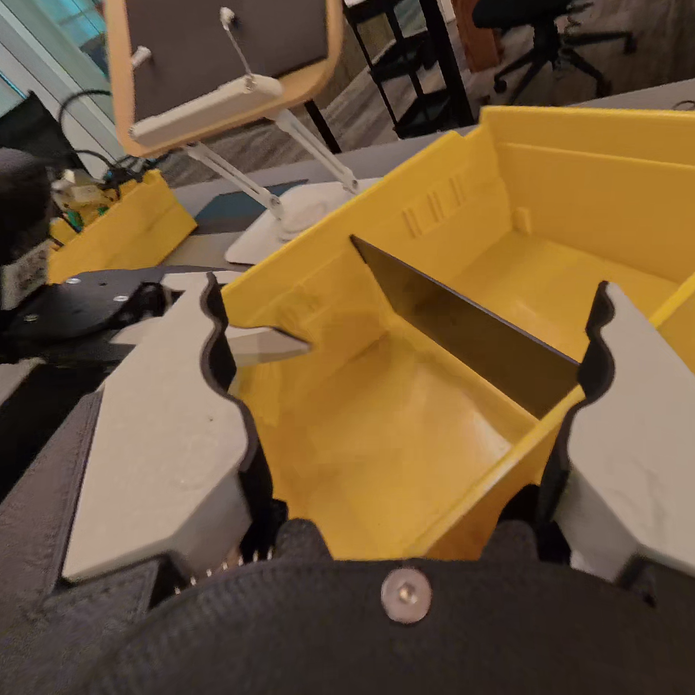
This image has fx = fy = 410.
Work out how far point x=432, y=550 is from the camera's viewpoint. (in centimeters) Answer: 11.4 cm.
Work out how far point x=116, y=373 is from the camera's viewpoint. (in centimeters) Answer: 9.5 cm.
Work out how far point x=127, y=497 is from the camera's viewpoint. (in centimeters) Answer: 7.2 cm.
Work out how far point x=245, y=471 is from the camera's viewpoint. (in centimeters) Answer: 7.3 cm.
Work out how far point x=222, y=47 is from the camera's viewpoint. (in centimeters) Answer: 38.3 cm.
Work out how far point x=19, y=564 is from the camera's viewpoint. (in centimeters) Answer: 6.6 cm.
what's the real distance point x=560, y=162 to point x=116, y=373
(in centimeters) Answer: 27.5 cm.
